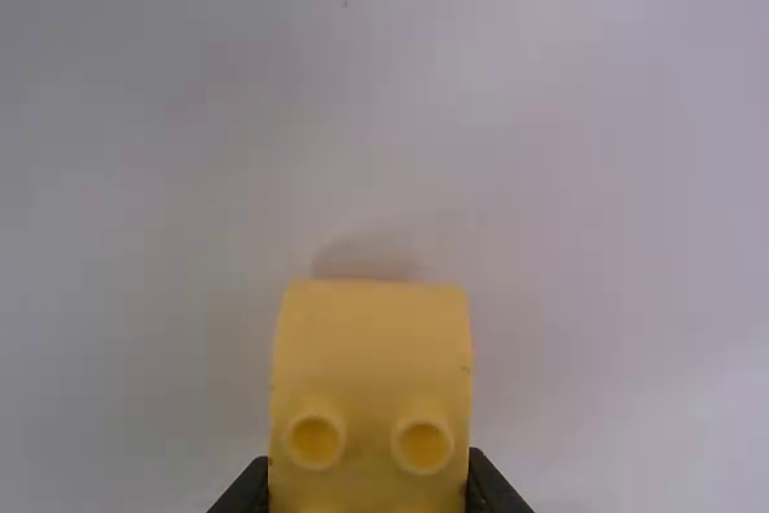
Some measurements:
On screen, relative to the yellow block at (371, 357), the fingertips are lower.
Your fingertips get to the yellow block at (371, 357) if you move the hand 1 mm to the right, 28 mm up and 2 mm back.
